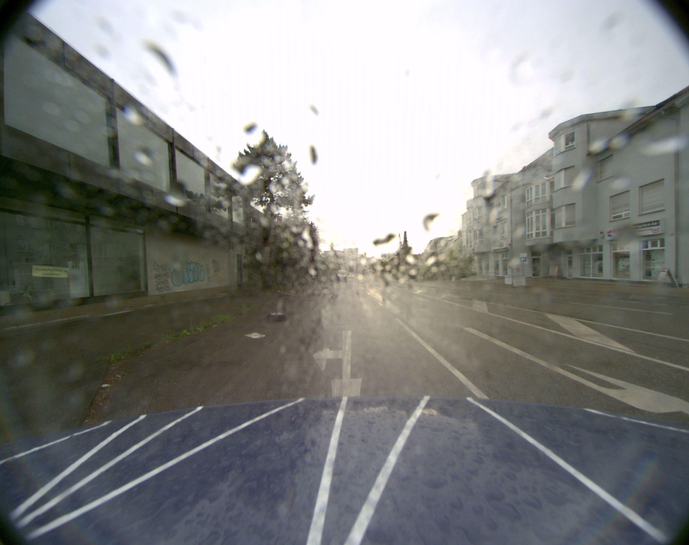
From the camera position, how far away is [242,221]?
17.5 meters

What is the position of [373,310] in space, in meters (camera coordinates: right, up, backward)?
(1.20, -1.54, -10.43)

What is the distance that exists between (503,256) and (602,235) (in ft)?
29.8

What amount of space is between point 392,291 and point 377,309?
31.6ft

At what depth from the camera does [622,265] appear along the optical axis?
1618 cm

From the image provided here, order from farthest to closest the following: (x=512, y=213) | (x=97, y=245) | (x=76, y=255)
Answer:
1. (x=512, y=213)
2. (x=97, y=245)
3. (x=76, y=255)

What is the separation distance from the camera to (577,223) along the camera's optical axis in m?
18.0

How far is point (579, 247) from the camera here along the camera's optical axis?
1947cm

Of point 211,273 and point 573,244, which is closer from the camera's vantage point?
point 211,273

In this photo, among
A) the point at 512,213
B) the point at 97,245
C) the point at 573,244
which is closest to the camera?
the point at 97,245

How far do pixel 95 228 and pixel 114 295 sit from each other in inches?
110

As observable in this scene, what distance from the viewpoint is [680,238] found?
1250cm

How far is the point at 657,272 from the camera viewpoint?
554 inches

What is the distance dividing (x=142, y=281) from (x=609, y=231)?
2735 centimetres

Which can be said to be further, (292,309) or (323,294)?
(323,294)

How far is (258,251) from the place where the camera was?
2136 cm

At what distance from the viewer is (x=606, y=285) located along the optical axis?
52.5 ft

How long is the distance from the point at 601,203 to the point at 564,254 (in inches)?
207

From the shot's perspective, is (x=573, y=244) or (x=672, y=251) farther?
(x=573, y=244)

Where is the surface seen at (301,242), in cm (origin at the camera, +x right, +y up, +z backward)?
(-552, 404, -2978)

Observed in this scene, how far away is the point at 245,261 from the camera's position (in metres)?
19.3

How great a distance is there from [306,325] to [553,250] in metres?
25.7

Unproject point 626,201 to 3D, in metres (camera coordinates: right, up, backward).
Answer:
(17.99, 4.72, -15.49)
